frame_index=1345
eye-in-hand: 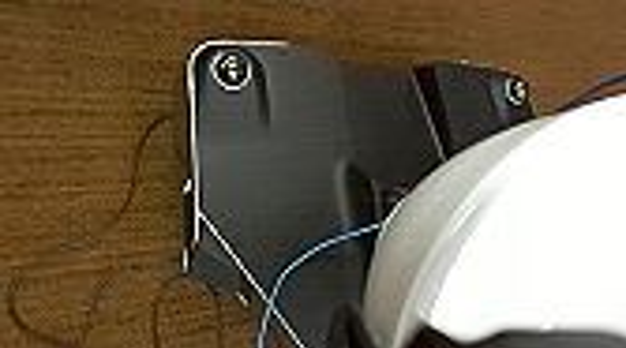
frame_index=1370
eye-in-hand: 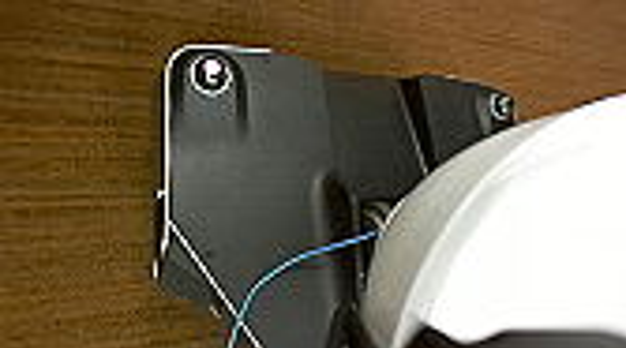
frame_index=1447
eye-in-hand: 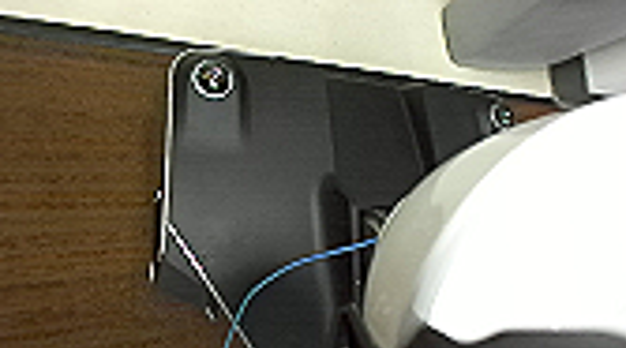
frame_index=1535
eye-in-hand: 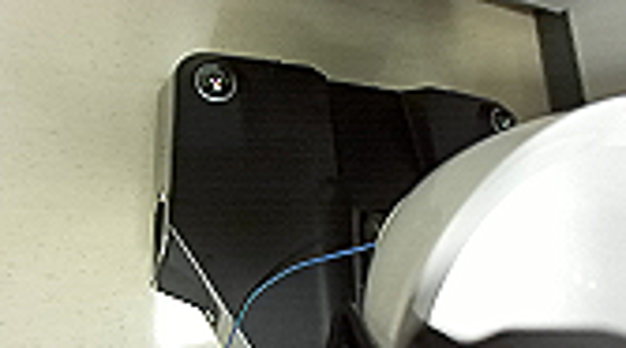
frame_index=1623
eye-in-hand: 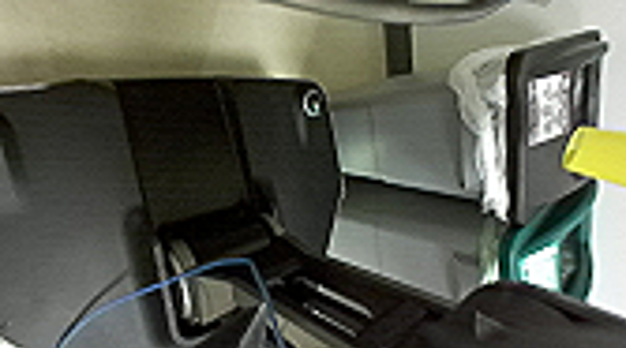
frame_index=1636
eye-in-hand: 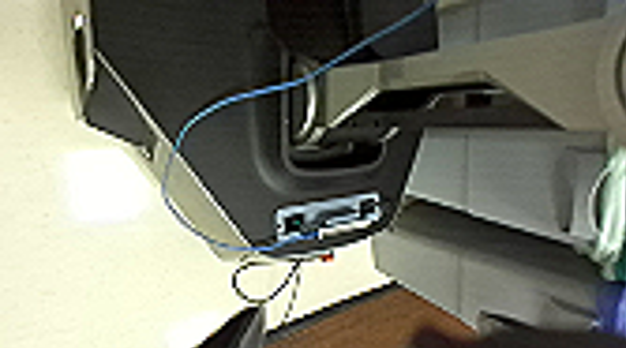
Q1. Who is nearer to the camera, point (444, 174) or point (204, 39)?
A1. Point (204, 39).

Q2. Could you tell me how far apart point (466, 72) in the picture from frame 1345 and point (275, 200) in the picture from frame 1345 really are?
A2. 17.8 in.

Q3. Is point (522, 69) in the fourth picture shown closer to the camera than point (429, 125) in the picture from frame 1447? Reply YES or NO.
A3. NO.

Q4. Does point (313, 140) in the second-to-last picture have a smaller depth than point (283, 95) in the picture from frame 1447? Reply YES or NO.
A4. NO.

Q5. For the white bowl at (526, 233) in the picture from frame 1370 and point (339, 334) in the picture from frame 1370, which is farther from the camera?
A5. The white bowl at (526, 233) in the picture from frame 1370.

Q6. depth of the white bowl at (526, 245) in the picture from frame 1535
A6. 5.8 in.

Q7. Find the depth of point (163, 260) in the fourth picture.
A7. 15.9 in.

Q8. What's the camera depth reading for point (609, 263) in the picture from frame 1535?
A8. 5.9 in.

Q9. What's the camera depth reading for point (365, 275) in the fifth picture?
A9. 15.2 in.

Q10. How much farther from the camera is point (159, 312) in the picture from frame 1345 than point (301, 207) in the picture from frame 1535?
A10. 7.6 in.

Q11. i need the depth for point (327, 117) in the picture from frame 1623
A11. 30.5 in.

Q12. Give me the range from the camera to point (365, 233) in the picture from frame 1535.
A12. 16.4 in.

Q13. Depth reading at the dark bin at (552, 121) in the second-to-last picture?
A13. 24.0 in.

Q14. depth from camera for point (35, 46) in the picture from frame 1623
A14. 26.0 in.

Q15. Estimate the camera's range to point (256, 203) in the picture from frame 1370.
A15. 17.1 in.

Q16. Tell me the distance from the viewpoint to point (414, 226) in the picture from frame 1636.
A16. 42.2 in.

